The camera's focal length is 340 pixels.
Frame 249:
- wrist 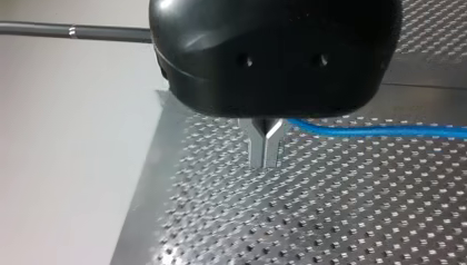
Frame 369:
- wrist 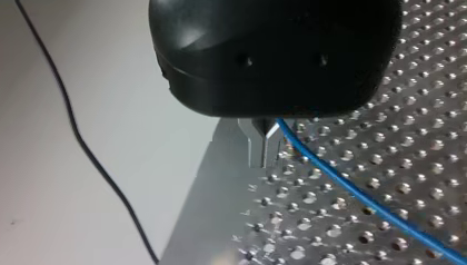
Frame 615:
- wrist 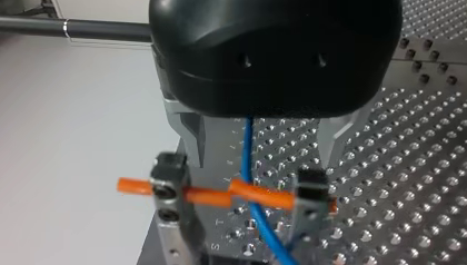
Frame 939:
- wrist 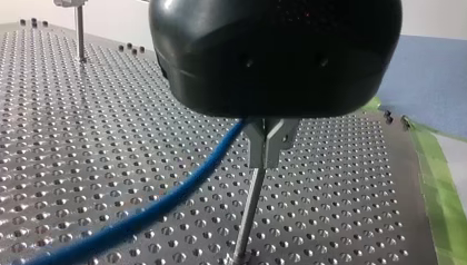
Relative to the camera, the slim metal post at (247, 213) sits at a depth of 9 inches.
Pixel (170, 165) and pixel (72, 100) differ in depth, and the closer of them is pixel (170, 165).
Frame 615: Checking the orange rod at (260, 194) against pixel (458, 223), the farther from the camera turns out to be pixel (458, 223).
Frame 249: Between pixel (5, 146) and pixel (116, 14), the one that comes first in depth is pixel (5, 146).
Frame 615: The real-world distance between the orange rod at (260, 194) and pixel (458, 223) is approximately 10 inches.
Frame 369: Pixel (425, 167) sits 9 inches from the camera.
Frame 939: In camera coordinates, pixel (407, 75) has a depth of 32 inches.
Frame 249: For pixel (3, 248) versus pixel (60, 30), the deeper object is pixel (60, 30).
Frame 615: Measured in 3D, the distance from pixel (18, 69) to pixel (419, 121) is 75 inches.
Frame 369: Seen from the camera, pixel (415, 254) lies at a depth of 8 inches.
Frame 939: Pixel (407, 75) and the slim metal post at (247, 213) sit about 29 inches from each other.
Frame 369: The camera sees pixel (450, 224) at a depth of 8 inches.
